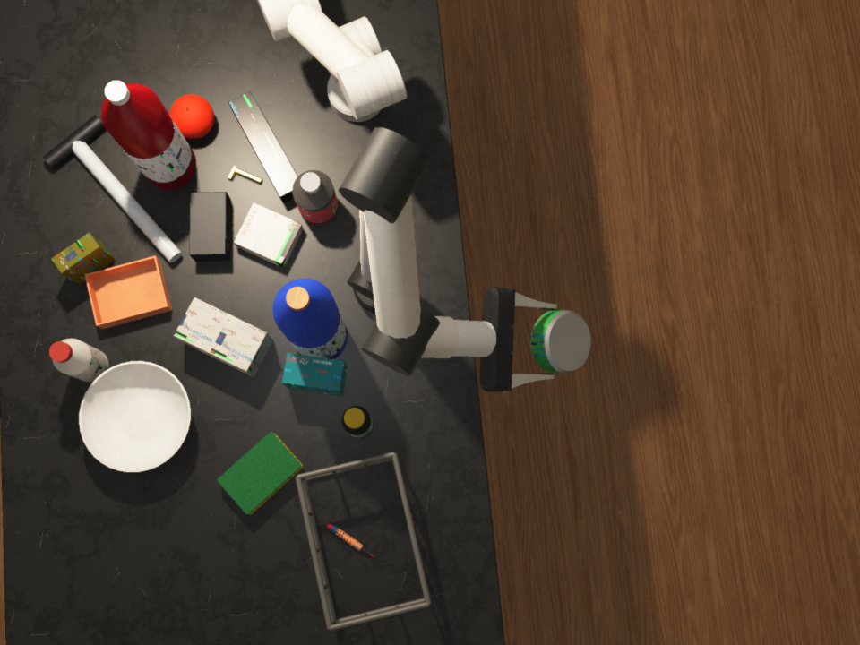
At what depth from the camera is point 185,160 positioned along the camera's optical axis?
1684mm

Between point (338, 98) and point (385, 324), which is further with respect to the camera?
point (338, 98)

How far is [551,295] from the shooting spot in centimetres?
255.3

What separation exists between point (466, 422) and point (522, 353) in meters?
0.873

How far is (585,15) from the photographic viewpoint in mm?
2683

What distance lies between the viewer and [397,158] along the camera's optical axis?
1063 mm

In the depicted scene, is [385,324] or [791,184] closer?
[385,324]

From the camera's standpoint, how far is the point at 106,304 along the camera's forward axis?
1.704 meters

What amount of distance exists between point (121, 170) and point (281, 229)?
296 millimetres

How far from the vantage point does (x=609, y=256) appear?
8.435 feet

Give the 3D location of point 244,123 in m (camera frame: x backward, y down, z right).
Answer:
(-1.722, -0.326, -0.304)

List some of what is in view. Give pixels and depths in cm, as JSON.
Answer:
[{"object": "box", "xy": [224, 337], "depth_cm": 162.3}]

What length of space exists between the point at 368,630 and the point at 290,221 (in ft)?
2.151

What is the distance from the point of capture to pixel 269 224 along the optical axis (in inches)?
66.97

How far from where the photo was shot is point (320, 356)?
161.7cm

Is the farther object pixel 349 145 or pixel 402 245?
pixel 349 145

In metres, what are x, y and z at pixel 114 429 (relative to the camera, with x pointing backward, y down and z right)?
(-1.664, 0.169, -0.500)

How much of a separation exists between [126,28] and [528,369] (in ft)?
3.984
